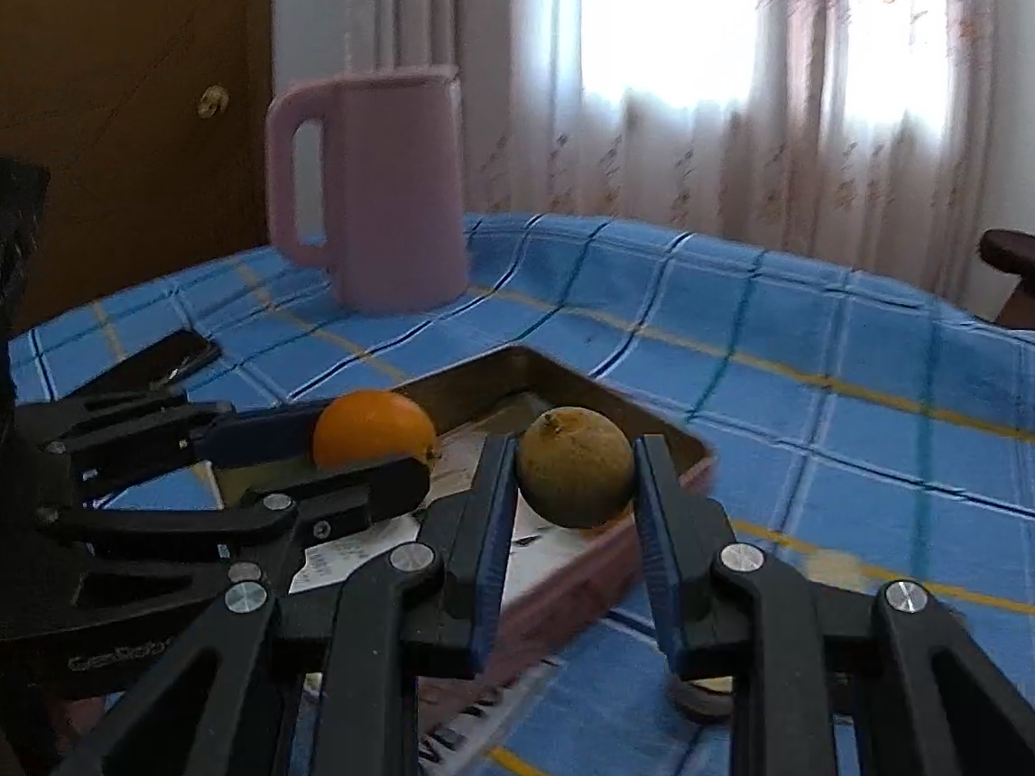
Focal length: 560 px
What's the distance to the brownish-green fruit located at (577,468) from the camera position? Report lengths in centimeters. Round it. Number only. 11
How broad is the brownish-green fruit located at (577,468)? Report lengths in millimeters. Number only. 24
